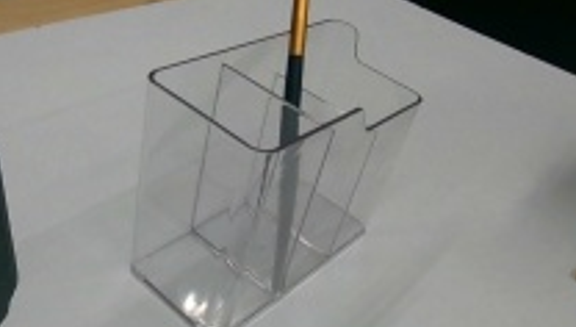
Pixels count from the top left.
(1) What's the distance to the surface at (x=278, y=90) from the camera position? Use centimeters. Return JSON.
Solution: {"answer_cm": 29.5}
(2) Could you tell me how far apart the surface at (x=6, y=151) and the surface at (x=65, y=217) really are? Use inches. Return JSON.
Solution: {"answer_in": 2.5}
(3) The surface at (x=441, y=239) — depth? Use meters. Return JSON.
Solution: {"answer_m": 0.353}
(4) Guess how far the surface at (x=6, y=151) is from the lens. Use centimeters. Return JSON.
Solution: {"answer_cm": 32.8}
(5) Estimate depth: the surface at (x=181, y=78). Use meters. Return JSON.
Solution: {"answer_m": 0.239}
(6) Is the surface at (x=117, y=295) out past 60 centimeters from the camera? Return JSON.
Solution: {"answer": false}
